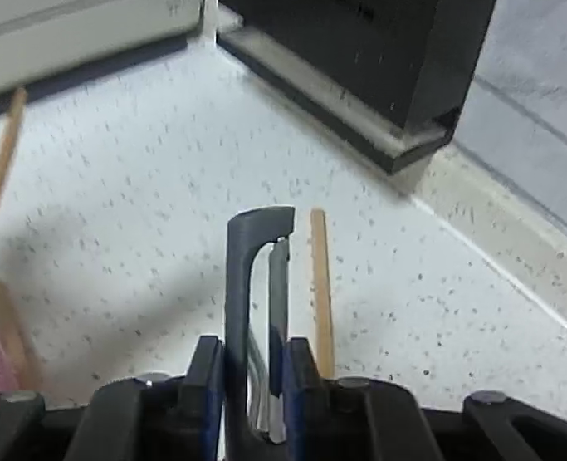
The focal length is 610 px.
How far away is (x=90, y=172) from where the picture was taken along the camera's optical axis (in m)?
0.36

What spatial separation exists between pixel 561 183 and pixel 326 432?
25.4 centimetres

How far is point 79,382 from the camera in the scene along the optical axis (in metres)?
0.27

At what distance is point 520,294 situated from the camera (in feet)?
1.08

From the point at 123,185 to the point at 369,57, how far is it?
16.1 cm

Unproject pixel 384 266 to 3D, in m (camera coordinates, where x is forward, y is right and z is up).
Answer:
(0.337, 0.055, -0.020)

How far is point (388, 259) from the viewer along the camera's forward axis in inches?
13.42

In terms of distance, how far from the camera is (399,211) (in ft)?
1.21

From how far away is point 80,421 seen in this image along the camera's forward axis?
0.285 feet

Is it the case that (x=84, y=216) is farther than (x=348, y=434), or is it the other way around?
(x=84, y=216)

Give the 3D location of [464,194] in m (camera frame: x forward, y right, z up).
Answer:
(0.342, 0.103, 0.020)

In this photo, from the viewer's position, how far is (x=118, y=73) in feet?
1.44

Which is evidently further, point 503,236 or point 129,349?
point 503,236

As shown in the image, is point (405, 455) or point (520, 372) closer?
point (405, 455)

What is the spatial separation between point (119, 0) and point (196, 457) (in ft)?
1.25

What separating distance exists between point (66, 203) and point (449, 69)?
0.22 m

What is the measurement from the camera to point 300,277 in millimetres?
324
